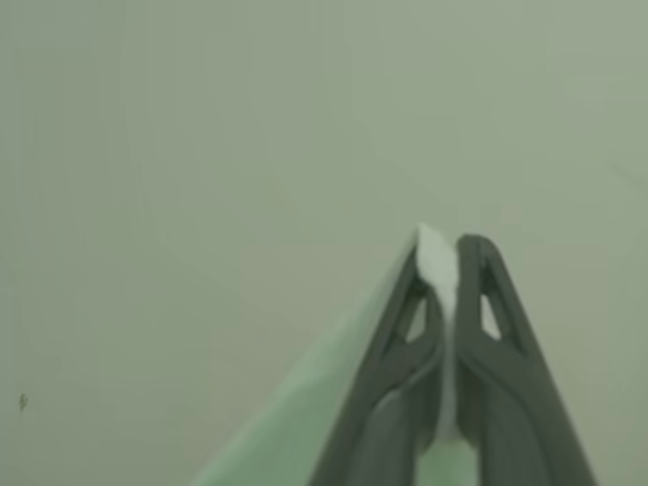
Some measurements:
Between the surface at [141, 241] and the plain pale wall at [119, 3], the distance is 13.2 centimetres.
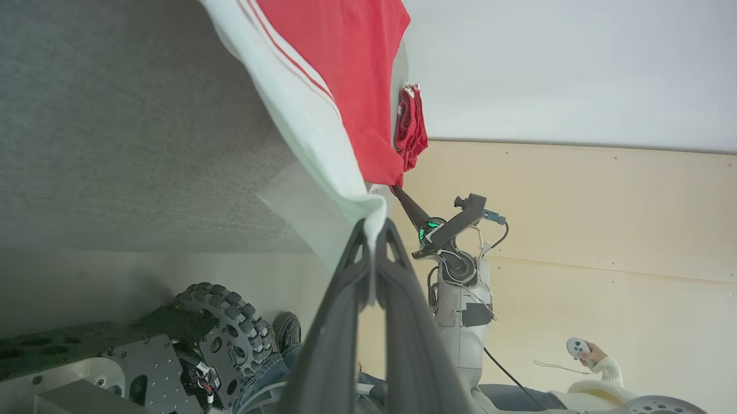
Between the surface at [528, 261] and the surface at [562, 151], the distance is 47.9 centimetres.
